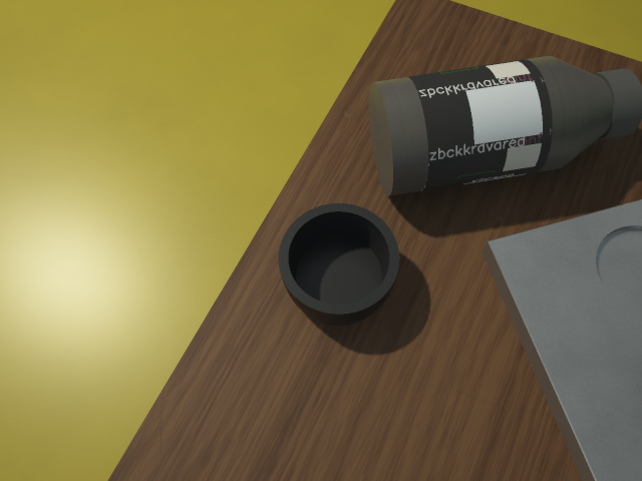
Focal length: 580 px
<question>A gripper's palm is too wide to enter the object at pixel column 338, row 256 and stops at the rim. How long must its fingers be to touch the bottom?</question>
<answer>2.1 cm</answer>
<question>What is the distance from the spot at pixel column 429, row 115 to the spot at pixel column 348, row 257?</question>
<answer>7.1 cm</answer>
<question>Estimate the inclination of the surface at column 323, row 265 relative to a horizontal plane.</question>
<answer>0°</answer>
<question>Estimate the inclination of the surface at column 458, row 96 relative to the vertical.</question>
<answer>86°</answer>
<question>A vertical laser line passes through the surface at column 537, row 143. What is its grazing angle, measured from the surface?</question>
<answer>29°</answer>
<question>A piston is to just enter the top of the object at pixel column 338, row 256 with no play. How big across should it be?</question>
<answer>4.2 cm</answer>
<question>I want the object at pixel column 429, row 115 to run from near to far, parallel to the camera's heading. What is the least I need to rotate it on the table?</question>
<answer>84°</answer>
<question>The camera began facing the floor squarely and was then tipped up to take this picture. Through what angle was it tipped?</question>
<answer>25°</answer>
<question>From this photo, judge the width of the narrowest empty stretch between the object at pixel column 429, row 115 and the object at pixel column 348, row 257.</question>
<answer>1.4 cm</answer>
